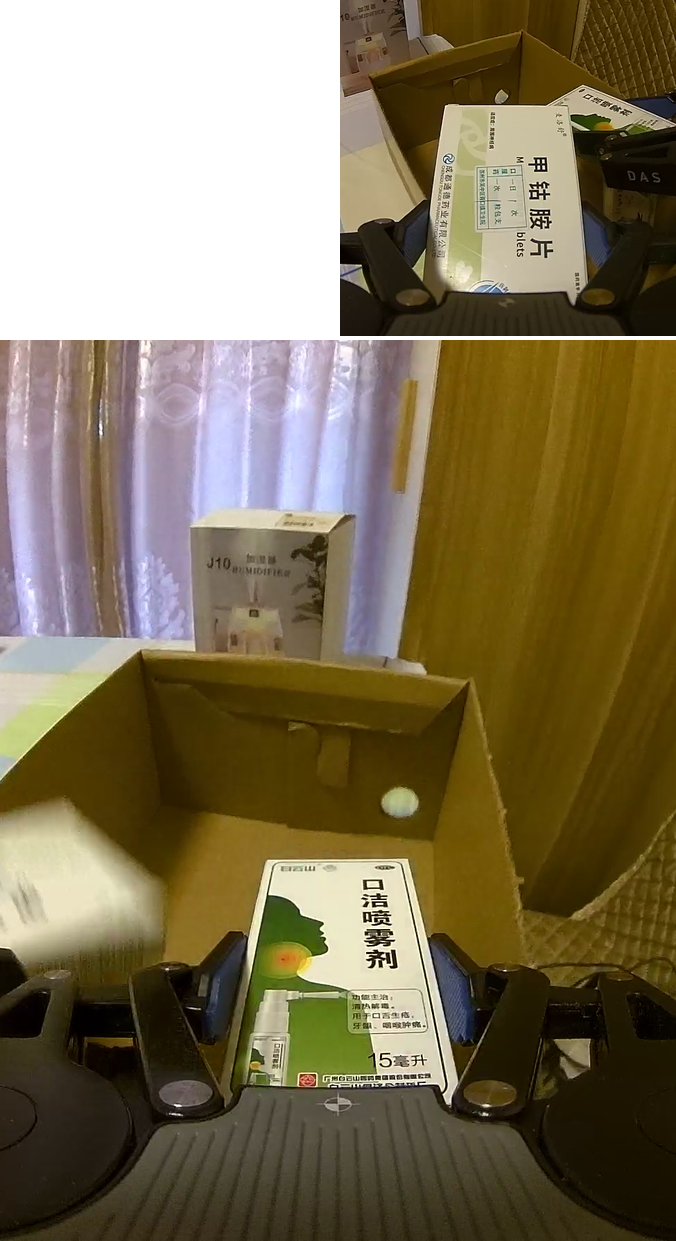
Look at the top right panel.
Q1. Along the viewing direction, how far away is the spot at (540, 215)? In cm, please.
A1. Its depth is about 14.0 cm.

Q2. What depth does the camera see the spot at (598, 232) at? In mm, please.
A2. Depth: 119 mm.

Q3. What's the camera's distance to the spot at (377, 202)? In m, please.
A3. 0.359 m or so.

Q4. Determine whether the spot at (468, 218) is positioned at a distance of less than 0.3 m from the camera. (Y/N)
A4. Y.

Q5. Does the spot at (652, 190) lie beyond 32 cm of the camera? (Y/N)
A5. N.

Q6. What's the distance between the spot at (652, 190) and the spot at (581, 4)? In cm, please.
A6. Around 86.4 cm, point to point.

